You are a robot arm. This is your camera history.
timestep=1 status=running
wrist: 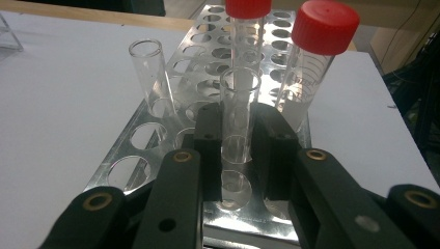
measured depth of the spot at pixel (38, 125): 22.0 centimetres.
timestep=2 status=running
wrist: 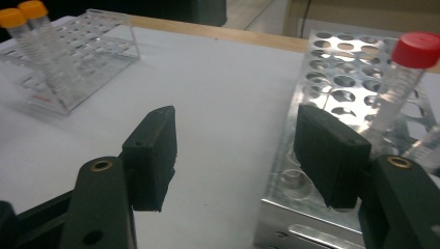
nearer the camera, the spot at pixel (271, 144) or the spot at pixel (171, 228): The spot at pixel (171, 228).
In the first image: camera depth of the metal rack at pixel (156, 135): 12.3 centimetres.
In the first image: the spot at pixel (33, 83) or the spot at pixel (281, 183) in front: The spot at pixel (281, 183).
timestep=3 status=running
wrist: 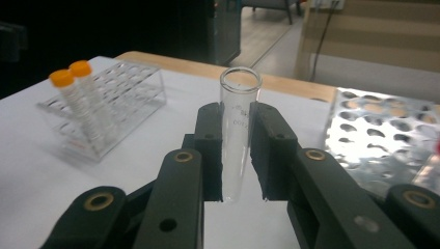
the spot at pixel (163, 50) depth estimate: 144.6 centimetres.
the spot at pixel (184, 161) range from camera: 7.0 centimetres.
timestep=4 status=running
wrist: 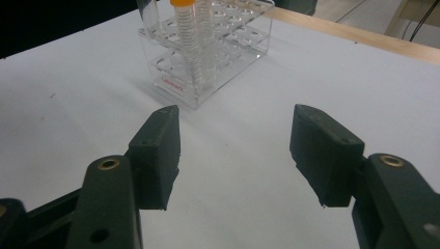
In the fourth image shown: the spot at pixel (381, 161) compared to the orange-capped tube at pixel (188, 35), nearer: The spot at pixel (381, 161).
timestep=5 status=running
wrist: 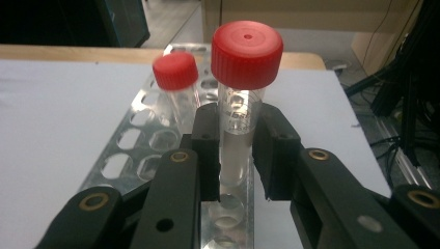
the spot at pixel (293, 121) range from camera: 27.6 centimetres.
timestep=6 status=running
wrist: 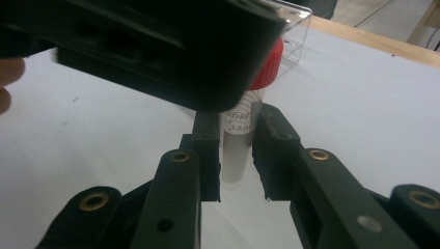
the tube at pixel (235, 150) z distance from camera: 9.7 centimetres.
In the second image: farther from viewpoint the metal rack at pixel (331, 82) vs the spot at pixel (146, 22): The spot at pixel (146, 22).
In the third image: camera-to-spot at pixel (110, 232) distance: 4.9 centimetres.
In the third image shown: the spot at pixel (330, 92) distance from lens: 45.4 centimetres.
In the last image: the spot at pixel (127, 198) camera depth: 6.7 centimetres.
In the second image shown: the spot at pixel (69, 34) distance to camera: 30.1 centimetres.
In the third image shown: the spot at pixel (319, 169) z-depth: 6.6 centimetres.
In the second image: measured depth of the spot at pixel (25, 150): 24.8 centimetres.
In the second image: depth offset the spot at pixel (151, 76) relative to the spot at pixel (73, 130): 7.6 centimetres.
